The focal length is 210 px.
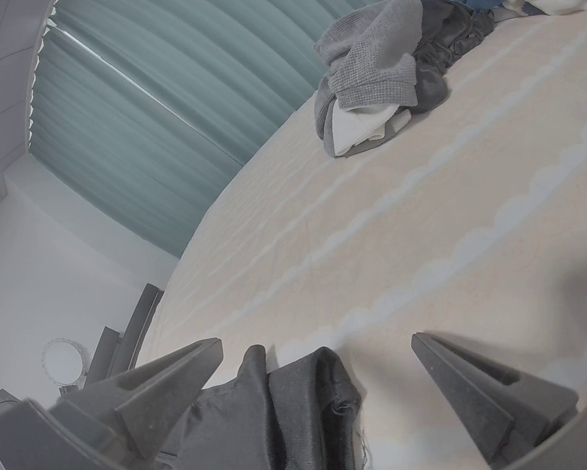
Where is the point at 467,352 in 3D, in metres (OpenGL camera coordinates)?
(0.076, -0.052, -0.065)

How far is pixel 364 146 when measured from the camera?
222mm

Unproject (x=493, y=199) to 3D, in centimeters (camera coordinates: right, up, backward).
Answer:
(11.4, 2.1, -8.7)

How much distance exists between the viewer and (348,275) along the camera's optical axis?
0.491 feet

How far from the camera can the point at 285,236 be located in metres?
0.27

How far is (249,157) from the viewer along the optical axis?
150.0 centimetres

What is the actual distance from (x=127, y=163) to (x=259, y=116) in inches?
50.43

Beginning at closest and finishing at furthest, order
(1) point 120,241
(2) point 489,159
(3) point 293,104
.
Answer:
1. (2) point 489,159
2. (3) point 293,104
3. (1) point 120,241

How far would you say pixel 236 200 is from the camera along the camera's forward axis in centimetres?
72.9

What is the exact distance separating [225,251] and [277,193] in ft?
0.60

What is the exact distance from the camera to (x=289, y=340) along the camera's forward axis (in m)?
0.16

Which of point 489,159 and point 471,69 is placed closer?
point 489,159

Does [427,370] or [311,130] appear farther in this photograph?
[311,130]

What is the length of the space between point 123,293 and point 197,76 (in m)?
2.18

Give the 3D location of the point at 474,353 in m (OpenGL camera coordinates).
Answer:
(0.078, -0.052, -0.063)

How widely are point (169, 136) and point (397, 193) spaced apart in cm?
176.2

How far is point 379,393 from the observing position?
0.283 ft

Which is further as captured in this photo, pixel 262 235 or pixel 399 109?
pixel 262 235

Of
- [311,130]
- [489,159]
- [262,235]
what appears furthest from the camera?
[311,130]

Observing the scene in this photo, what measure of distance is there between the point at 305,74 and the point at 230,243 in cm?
121.2

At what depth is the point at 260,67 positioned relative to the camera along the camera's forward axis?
1.08 meters

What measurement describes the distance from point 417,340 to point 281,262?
173mm

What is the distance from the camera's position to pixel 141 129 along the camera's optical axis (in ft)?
4.37
